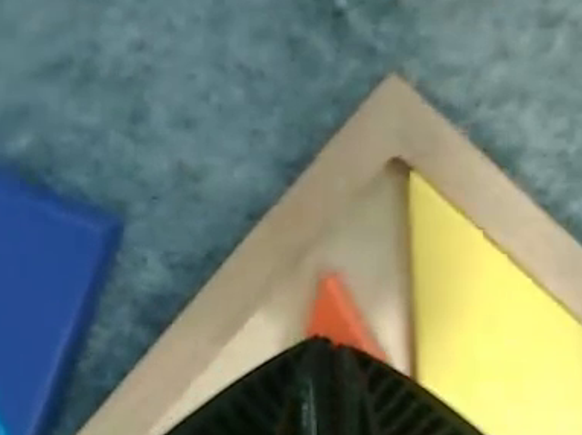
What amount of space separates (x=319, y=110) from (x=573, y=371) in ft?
0.213

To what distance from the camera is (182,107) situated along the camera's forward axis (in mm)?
127

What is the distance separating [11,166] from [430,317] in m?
0.081

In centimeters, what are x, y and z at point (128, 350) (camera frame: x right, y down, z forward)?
(-3.1, 2.6, 13.8)

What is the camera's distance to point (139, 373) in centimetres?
13.0

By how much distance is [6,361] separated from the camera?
0.132 metres

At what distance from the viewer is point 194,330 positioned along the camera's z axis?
0.126m

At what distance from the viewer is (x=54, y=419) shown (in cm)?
14.1

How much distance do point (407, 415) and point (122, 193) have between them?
66 millimetres

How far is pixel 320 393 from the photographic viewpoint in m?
0.113

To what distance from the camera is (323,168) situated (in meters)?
0.117

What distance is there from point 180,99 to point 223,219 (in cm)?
2.3

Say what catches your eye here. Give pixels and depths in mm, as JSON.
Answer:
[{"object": "square wooden tray", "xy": [256, 266], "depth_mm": 122}, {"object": "large yellow wooden triangle", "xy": [529, 384], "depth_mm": 118}]

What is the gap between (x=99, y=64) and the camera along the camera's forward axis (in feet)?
0.420

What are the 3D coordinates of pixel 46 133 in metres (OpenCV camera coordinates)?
(-0.044, -0.015, 0.132)
